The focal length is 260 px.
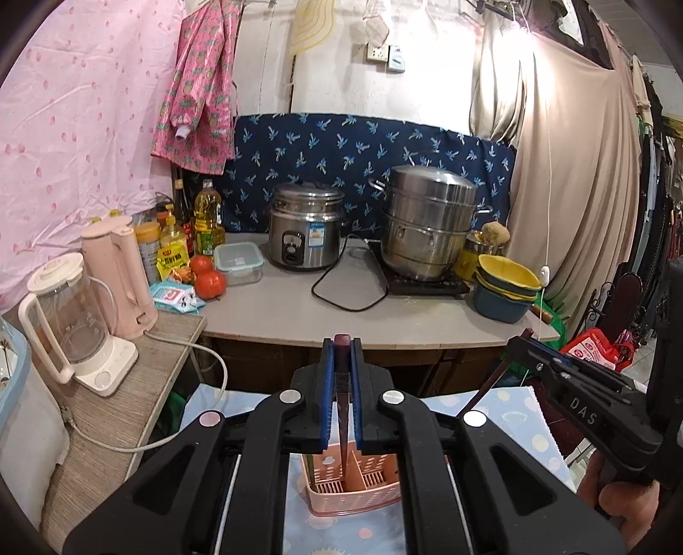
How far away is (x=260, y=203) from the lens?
3.398ft

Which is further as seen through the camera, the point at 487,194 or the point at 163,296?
the point at 487,194

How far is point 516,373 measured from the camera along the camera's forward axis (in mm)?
843

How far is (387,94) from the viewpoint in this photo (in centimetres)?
91.4

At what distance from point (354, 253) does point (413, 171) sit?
44.2 cm

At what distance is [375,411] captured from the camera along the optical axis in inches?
2.82

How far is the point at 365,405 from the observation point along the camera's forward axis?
7.4 cm

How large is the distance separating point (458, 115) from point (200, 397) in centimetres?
137.7

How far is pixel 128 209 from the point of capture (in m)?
0.657

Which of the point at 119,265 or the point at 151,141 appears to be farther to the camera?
the point at 151,141

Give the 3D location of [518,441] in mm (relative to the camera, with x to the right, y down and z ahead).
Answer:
(354, 329, 358)

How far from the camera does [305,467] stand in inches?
8.74

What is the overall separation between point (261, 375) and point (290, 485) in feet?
1.645

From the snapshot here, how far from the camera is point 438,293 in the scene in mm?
789

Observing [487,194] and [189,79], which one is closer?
[189,79]

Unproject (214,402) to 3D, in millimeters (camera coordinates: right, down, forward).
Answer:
(-233, 229, 401)

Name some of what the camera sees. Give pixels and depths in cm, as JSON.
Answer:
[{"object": "pink basket", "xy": [354, 495], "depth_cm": 20.9}, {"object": "dotted blue cloth", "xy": [512, 410], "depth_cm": 43.3}]

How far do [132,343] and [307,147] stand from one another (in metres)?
0.864
